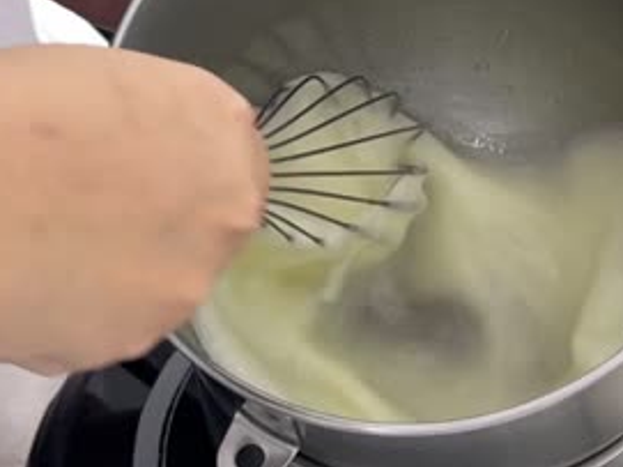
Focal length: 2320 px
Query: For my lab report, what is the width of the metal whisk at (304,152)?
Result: About 6.0 cm.
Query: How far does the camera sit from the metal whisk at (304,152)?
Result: About 79.2 cm.
